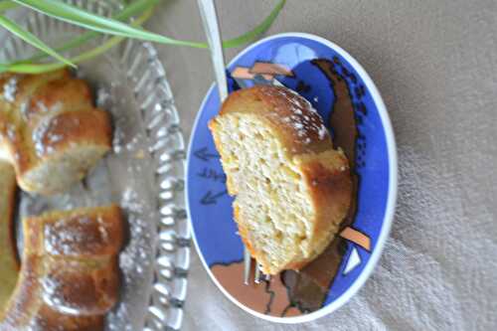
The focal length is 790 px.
In this image, the depth of the baked bread loaf at <280, 175> is roughly 439mm.
Seen from the camera, the surface at <463, 24> lies at a depth of 414mm.
The blue ceramic plate at <348, 134> sits 435mm from the camera.
The surface at <72, 138> sits 593mm from the camera.
The depth of the surface at <374, 197> is 417mm.
Seen from the camera, the surface at <298, 229> lies at a depth of 437mm.
